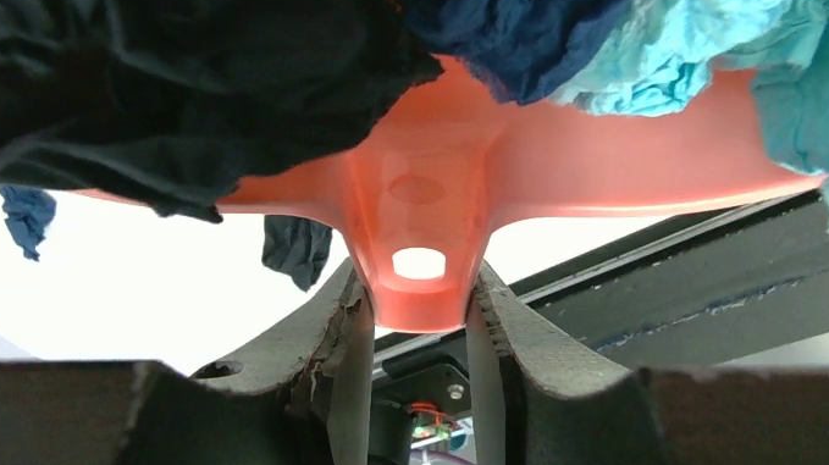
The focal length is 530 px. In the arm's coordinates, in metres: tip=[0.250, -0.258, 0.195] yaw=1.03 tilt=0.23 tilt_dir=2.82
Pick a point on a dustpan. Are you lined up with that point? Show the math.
Dustpan: at (469, 165)
Spot straight below the gripper: (444, 39)
Error right in the image ≈ 0.011 m
Error up in the image ≈ 0.043 m, after correcting for the viewing angle (in raw pixels, the point is below the landing spot)
Image right, in the arm's axes = (cos(yaw), sin(yaw)) = (cos(1.03), sin(1.03)) = (0.515, 0.857)
Image up, in the arm's axes = (-sin(yaw), cos(yaw)) = (-0.857, 0.515)
Move = error right * image right + error up * image up = 0.011 * (0.515, 0.857) + 0.043 * (-0.857, 0.515) = (-0.031, 0.032) m
Target = tip + move = (0.250, -0.258) + (-0.031, 0.032) = (0.219, -0.226) m
Distance to move = sqrt((-0.031)^2 + 0.032^2) = 0.045 m
Lined up (within 0.02 m)? 0.045 >= 0.02, so no
